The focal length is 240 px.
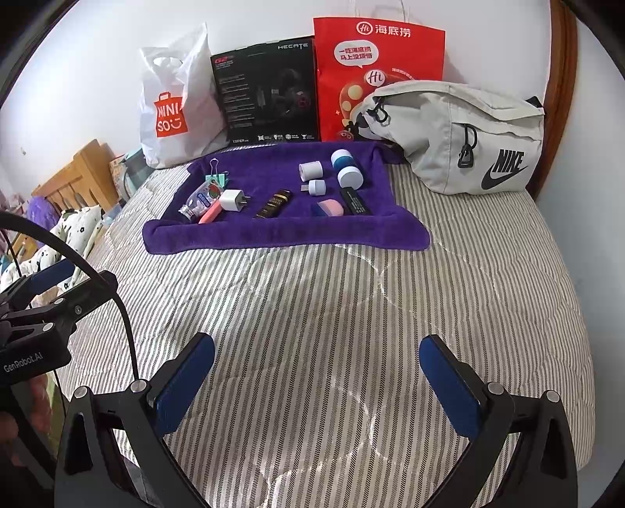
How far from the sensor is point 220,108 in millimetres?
410

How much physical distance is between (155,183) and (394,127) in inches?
20.27

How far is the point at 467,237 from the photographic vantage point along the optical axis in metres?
0.284

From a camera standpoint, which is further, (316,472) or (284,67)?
(284,67)

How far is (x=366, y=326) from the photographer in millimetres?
226

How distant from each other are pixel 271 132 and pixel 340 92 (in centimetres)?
17.6

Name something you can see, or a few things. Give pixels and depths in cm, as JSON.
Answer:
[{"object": "white cube-shaped plastic charger", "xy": [231, 200], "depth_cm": 31.9}, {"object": "folded purple towel", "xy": [250, 235], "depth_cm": 28.2}, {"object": "slim pink plastic tube", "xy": [211, 214], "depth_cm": 31.5}, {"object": "dark flat gold-lettered box", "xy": [274, 204], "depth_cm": 32.4}]

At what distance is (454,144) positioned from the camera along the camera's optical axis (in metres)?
0.267

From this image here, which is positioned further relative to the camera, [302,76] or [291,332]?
[302,76]

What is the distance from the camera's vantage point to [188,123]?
1.251 ft

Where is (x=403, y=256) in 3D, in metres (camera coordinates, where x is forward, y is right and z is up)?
(0.273, 0.102, 0.011)

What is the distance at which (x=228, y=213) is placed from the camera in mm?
336

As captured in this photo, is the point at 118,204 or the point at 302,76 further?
the point at 118,204

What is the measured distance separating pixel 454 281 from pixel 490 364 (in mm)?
106

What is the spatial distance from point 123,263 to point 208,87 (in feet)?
1.233

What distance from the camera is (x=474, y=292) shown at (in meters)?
0.236

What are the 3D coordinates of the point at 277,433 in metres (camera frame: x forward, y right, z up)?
(0.169, -0.035, -0.145)

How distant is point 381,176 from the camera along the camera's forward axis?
0.321 meters
